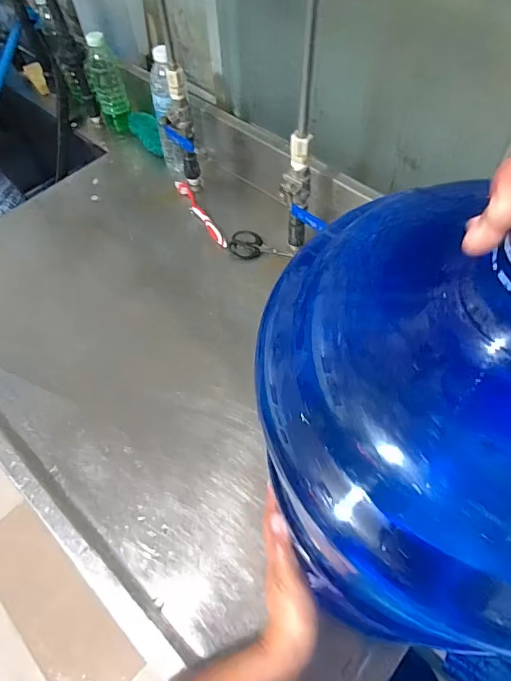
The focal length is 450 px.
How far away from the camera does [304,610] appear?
1.185ft

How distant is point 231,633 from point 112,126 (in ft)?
3.041

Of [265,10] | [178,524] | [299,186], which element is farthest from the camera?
[265,10]

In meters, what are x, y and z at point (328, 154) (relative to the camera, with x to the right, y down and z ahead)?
(0.129, -0.328, 0.794)

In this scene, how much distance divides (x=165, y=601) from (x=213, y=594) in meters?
0.052

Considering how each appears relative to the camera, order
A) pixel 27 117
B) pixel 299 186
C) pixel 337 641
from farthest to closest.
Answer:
pixel 27 117
pixel 299 186
pixel 337 641

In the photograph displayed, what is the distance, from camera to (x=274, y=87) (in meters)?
0.790

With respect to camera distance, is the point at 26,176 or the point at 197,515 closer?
the point at 197,515

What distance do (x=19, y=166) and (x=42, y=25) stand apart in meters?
0.508

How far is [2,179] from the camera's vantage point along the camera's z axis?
1.061m

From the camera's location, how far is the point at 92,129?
0.950 m

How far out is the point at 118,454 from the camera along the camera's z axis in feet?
1.927

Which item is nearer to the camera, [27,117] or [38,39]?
[38,39]

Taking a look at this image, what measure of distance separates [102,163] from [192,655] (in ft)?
2.844

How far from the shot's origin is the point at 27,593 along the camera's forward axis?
1330 millimetres

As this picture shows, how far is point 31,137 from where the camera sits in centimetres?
130.5

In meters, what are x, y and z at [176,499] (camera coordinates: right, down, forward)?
(-0.098, 0.197, 0.555)

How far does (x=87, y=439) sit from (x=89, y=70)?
0.724 metres

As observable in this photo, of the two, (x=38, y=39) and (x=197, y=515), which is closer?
(x=197, y=515)

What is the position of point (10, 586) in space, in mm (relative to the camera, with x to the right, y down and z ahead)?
(-727, 729, 1333)

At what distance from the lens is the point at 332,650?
451 mm

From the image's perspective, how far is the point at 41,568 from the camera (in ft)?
4.450

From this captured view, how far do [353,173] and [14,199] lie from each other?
2.660ft
